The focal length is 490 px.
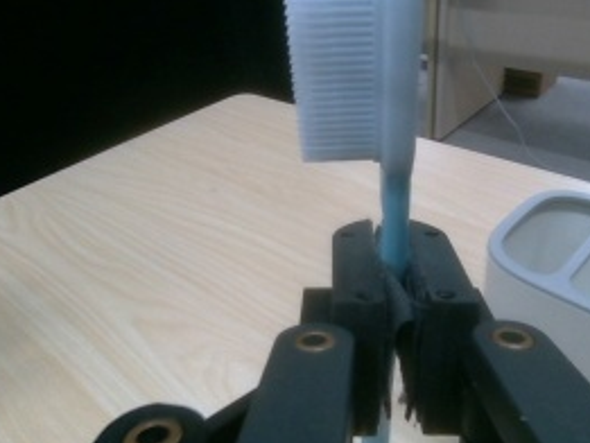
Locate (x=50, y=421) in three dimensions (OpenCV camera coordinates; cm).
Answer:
(-14.3, 11.9, 30.2)

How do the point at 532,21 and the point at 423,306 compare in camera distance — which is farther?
the point at 532,21

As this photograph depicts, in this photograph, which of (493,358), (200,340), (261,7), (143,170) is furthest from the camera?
(261,7)

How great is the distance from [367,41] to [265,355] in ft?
0.884

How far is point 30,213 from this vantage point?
20.09 inches

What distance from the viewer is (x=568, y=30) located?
4.597 ft

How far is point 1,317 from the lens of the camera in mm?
386

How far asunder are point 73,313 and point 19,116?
860mm

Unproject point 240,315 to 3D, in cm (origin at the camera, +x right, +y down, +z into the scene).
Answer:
(-3.7, 6.6, 35.2)

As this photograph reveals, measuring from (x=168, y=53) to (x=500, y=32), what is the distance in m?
1.030

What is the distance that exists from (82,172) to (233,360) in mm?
350

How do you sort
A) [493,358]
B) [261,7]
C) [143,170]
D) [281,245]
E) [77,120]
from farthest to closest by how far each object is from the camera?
[261,7]
[77,120]
[143,170]
[281,245]
[493,358]

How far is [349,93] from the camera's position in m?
0.080

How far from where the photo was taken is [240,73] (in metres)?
1.547

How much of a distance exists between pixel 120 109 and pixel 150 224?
3.005 feet

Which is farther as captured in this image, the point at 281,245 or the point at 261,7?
the point at 261,7

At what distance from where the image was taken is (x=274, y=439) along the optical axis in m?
0.052

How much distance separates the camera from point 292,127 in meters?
0.603

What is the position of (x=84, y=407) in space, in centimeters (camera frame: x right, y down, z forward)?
(-12.6, 11.3, 30.6)

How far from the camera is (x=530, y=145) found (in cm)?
177.8

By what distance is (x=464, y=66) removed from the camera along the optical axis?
69.62 inches

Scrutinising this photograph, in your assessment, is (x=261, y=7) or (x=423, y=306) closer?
(x=423, y=306)

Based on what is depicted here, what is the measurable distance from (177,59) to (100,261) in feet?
3.539
